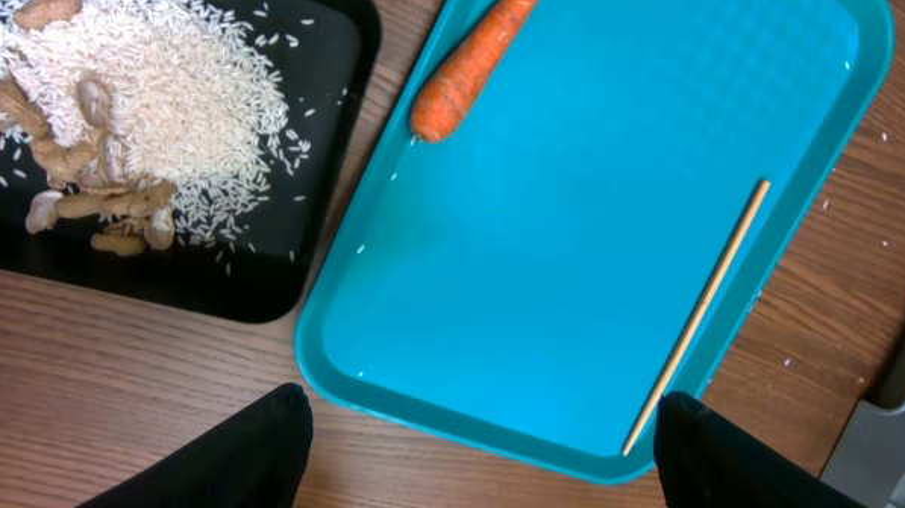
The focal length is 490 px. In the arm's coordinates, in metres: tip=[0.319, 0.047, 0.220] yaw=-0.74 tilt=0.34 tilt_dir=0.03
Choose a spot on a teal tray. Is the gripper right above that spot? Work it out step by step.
Teal tray: pixel (529, 244)
Going straight down, the gripper lands at: (393, 212)
Error right in the image: about 0.091 m
Error up in the image: about -0.025 m
Image right, in the arm's axes = (cos(yaw), sin(yaw)) = (cos(-0.74), sin(-0.74)) = (0.738, -0.674)
Image up, in the arm's axes = (-sin(yaw), cos(yaw)) = (0.674, 0.738)
Move = error right * image right + error up * image up = 0.091 * (0.738, -0.674) + (-0.025) * (0.674, 0.738) = (0.050, -0.080) m
Target = tip + move = (0.319, 0.047) + (0.050, -0.080) = (0.369, -0.033) m
Length of the move = sqrt(0.050^2 + (-0.080)^2) = 0.094 m
Lined up (within 0.02 m)? 0.094 >= 0.02, so no
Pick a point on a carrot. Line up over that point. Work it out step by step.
Carrot: pixel (455, 85)
Going straight down, the gripper lands at: (393, 212)
Error right in the image: about 0.034 m
Error up in the image: about 0.076 m
Image right, in the arm's axes = (cos(yaw), sin(yaw)) = (cos(-0.74), sin(-0.74)) = (0.738, -0.674)
Image up, in the arm's axes = (-sin(yaw), cos(yaw)) = (0.674, 0.738)
Move = error right * image right + error up * image up = 0.034 * (0.738, -0.674) + 0.076 * (0.674, 0.738) = (0.076, 0.033) m
Target = tip + move = (0.319, 0.047) + (0.076, 0.033) = (0.395, 0.080) m
Length of the move = sqrt(0.076^2 + 0.033^2) = 0.083 m
Lined up to begin with (within 0.02 m)? 0.083 >= 0.02, so no
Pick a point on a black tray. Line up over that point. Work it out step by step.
Black tray: pixel (175, 278)
Going straight down, the gripper lands at: (393, 212)
Error right in the image: about -0.126 m
Error up in the image: about -0.034 m
Image right, in the arm's axes = (cos(yaw), sin(yaw)) = (cos(-0.74), sin(-0.74)) = (0.738, -0.674)
Image up, in the arm's axes = (-sin(yaw), cos(yaw)) = (0.674, 0.738)
Move = error right * image right + error up * image up = -0.126 * (0.738, -0.674) + (-0.034) * (0.674, 0.738) = (-0.116, 0.060) m
Target = tip + move = (0.319, 0.047) + (-0.116, 0.060) = (0.203, 0.107) m
Length of the move = sqrt((-0.116)^2 + 0.060^2) = 0.131 m
Lined up to begin with (within 0.02 m)? 0.131 >= 0.02, so no
